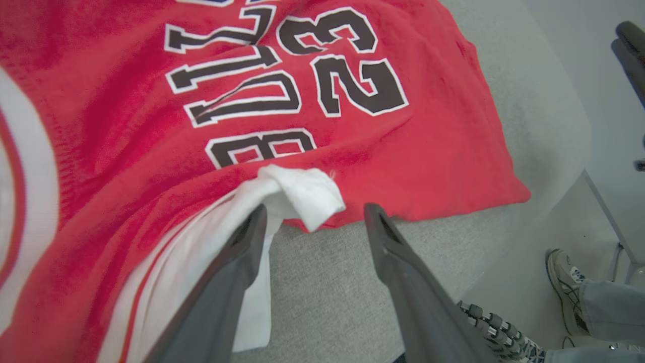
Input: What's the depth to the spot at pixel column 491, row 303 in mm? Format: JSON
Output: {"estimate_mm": 644}
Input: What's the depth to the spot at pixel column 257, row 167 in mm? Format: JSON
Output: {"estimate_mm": 126}
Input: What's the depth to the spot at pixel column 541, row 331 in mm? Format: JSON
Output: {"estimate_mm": 712}
